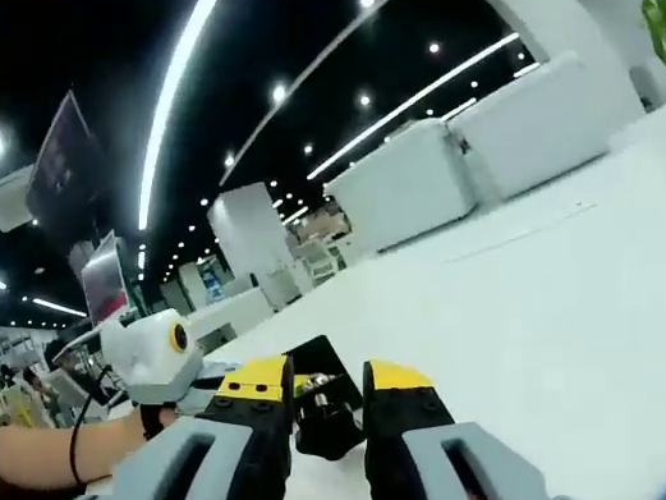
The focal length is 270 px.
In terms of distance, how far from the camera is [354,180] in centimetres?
80.0

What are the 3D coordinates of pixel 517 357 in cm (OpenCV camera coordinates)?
(11.9, 7.2, 13.6)

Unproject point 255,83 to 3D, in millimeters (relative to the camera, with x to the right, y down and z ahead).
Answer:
(-906, -1909, 2609)

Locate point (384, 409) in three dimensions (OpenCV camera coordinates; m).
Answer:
(0.015, 0.048, 0.069)

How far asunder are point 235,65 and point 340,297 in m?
2.77

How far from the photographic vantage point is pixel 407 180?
70.5 cm

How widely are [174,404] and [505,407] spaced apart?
0.768 ft

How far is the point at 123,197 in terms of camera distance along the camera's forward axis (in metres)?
2.89

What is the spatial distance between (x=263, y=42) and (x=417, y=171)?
250.0 centimetres

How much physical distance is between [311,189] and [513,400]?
487.7 centimetres

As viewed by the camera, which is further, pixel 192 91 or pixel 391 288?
pixel 192 91

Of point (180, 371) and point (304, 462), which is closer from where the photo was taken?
point (304, 462)

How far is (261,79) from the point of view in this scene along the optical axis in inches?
102.51

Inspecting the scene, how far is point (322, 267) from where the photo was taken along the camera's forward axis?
11.567 feet

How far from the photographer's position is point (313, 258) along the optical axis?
139.08 inches

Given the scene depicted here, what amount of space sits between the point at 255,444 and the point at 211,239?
537.4cm

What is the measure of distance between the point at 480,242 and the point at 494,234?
0.094 ft

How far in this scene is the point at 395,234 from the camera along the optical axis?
82.1cm

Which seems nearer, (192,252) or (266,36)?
(266,36)

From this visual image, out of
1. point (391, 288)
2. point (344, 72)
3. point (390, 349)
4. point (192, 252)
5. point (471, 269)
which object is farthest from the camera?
point (192, 252)

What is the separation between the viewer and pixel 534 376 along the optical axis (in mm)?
111

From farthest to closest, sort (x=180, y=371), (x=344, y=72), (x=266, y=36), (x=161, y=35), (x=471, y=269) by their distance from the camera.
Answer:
(x=344, y=72)
(x=266, y=36)
(x=161, y=35)
(x=471, y=269)
(x=180, y=371)

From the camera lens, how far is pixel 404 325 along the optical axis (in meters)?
0.28
